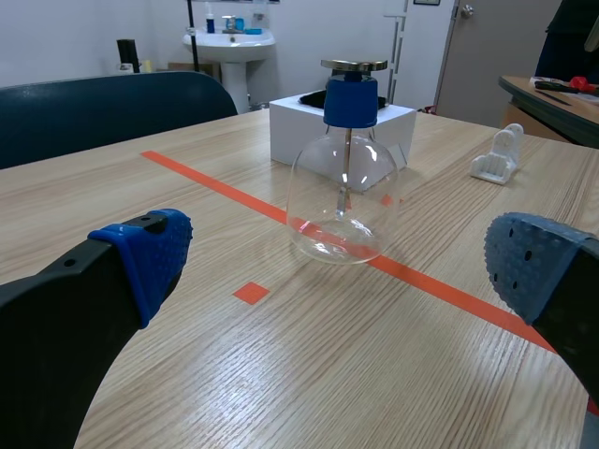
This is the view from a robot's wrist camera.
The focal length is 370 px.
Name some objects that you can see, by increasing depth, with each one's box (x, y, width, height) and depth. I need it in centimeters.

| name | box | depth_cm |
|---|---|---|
| clear glass flask | [287, 125, 112, 139] | 26.5 |
| white box | [270, 94, 146, 75] | 46.0 |
| white plastic clip | [470, 130, 46, 55] | 47.6 |
| dark blue chair | [0, 72, 237, 97] | 50.2 |
| white pedestal sink | [183, 29, 92, 84] | 214.3 |
| gray door | [437, 0, 124, 127] | 225.8 |
| blue soap bottle | [205, 2, 10, 32] | 231.4 |
| silver faucet | [222, 15, 22, 19] | 232.8 |

